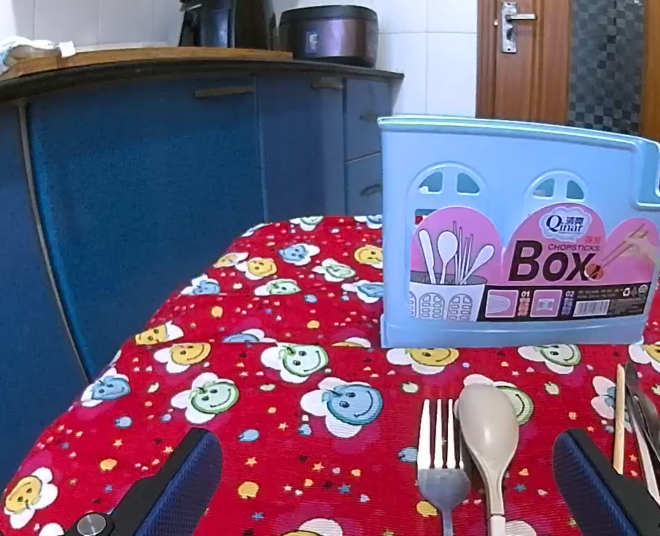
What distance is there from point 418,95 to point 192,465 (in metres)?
1.497

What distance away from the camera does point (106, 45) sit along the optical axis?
3.037ft

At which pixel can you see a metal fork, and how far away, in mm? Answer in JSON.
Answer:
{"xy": [444, 504], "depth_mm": 151}

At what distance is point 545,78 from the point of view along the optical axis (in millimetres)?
1165

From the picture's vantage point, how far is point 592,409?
7.13 inches

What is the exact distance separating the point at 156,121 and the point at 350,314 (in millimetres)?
459

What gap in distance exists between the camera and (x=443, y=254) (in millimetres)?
230

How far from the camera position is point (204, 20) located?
0.902 meters

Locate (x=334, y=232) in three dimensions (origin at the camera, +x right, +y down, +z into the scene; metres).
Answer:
(0.005, -0.038, 0.466)

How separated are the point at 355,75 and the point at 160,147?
2.369ft

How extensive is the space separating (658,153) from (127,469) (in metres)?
0.368

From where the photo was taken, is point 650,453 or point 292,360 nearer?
point 650,453

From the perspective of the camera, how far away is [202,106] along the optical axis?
65.9cm

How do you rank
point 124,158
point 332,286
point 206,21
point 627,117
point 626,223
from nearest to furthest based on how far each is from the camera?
point 626,223
point 332,286
point 124,158
point 206,21
point 627,117

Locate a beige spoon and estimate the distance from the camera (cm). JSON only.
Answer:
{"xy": [491, 462], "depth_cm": 15.4}

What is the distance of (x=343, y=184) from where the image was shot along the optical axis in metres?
1.196

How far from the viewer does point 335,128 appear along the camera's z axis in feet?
3.592

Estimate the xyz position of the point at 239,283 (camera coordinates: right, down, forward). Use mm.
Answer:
(-82, 13, 384)
